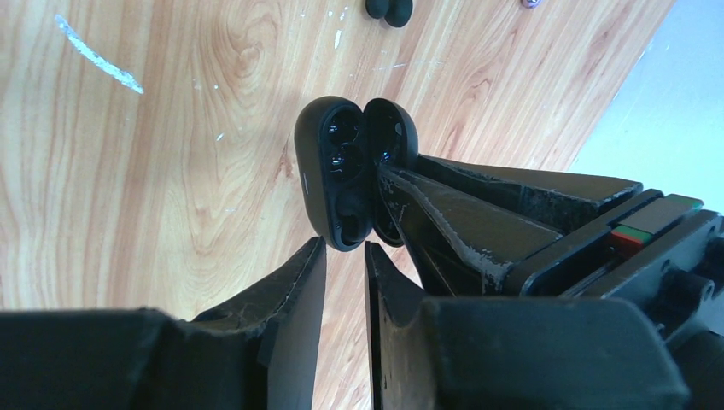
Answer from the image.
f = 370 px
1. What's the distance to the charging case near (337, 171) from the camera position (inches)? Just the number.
5.7
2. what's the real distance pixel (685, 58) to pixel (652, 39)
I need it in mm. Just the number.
46
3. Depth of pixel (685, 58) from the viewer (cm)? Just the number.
46.1
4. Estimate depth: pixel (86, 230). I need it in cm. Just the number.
16.3
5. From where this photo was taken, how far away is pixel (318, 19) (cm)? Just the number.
17.8
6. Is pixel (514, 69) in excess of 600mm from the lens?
Nope
